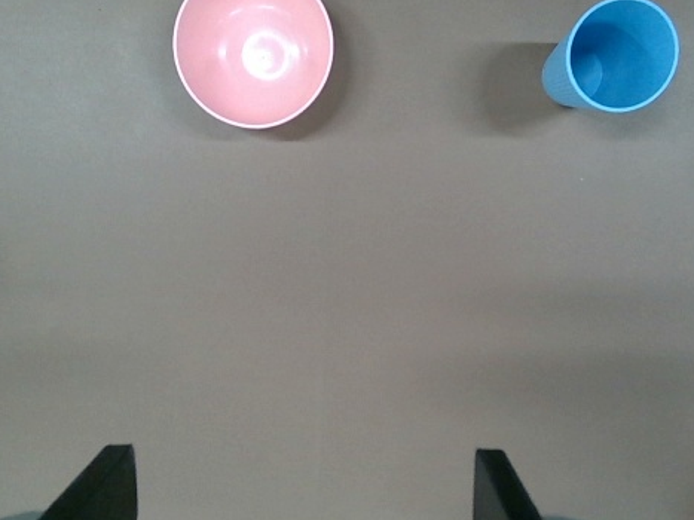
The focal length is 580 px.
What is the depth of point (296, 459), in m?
0.592
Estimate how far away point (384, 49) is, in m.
0.528
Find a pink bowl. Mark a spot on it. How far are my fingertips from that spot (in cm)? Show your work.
Where the fingertips would meet: pixel (310, 461), depth ≈ 16.4 cm
Pink bowl: pixel (253, 45), depth ≈ 52.1 cm
Forward = object depth − fingertip depth = 52.1 − 16.4 = 35.7 cm
Right of the fingertips ≈ -7.6 cm
Down from the fingertips ≈ -24.8 cm
Distance = √(forward² + right² + down²) = √(35.7² + (-7.6)² + (-24.8)²) = 44.1 cm
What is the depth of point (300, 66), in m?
0.519
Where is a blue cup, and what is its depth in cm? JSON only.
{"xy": [614, 64], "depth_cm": 49.7}
